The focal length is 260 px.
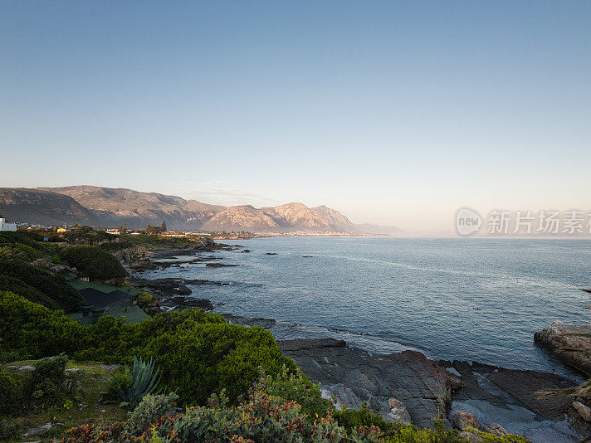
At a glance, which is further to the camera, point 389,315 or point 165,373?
point 389,315

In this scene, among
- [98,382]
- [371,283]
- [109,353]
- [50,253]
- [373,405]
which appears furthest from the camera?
[371,283]

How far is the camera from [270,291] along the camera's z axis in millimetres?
45353

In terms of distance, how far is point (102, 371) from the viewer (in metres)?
9.79

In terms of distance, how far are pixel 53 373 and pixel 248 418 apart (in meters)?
6.65

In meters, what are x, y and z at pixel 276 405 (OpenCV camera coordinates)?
(-0.37, 3.88, 5.52)

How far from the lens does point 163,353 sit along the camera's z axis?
1099 centimetres

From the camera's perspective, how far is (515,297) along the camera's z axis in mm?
40525

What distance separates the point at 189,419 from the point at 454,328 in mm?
30356

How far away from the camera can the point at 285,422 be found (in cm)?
500

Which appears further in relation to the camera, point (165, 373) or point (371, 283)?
point (371, 283)

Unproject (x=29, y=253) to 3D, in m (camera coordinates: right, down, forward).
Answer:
(-30.36, 3.83, 31.88)

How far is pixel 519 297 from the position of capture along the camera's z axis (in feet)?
133

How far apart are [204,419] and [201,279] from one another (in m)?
53.8

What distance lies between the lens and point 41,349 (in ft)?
38.7

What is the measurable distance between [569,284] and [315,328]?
183 ft

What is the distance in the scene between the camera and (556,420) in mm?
14165

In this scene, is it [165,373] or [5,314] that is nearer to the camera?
[165,373]

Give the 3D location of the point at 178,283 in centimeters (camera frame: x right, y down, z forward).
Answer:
(-2109, 1156, 4925)

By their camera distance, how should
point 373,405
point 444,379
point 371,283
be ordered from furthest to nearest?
point 371,283
point 444,379
point 373,405

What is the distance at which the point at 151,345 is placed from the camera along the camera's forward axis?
1133 centimetres

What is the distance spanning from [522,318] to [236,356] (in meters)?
37.1

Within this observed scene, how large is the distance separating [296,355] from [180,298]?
920 inches
